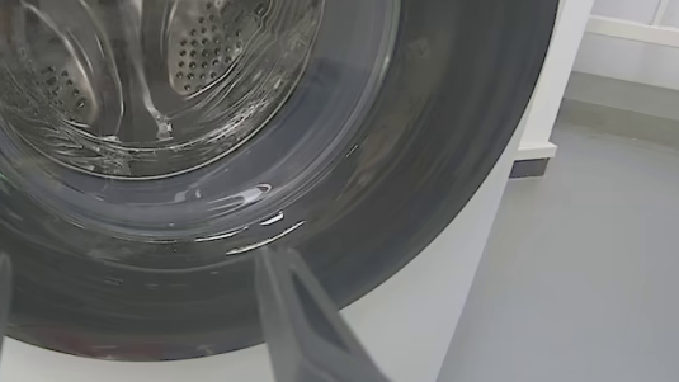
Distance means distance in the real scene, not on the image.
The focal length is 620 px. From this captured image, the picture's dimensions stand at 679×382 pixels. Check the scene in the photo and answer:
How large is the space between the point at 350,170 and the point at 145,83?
6.58 inches

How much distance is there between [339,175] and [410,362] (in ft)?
0.91

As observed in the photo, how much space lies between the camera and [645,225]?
53.12 inches

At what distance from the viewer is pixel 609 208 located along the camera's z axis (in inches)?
55.10

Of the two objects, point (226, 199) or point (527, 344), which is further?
point (527, 344)

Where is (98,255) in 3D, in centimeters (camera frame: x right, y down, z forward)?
(-17.7, 4.8, 43.8)

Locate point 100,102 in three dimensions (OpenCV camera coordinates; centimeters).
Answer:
(-17.5, -6.8, 44.3)

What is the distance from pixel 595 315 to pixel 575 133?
0.77 m

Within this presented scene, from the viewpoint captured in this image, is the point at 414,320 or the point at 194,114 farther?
the point at 414,320

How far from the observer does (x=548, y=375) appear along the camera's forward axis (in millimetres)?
925

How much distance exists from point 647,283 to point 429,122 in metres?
0.83

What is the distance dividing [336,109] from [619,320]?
0.75 meters

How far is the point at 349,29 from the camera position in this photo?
1.578 feet

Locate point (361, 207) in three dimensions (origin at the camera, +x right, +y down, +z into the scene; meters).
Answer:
(0.014, 0.013, 0.493)

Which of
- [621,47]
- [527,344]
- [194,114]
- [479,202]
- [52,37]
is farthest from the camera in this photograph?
[621,47]

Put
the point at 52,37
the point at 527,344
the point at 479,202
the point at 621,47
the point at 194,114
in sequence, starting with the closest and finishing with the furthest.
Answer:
the point at 52,37 < the point at 194,114 < the point at 479,202 < the point at 527,344 < the point at 621,47

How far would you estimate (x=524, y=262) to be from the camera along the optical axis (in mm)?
1172

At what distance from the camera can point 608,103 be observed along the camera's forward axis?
6.051 feet

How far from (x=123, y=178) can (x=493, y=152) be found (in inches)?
10.86

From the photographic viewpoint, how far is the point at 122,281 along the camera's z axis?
0.45m

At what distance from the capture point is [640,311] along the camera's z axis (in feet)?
3.59

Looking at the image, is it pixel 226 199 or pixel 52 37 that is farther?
pixel 226 199

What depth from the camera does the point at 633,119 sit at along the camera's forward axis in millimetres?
1806
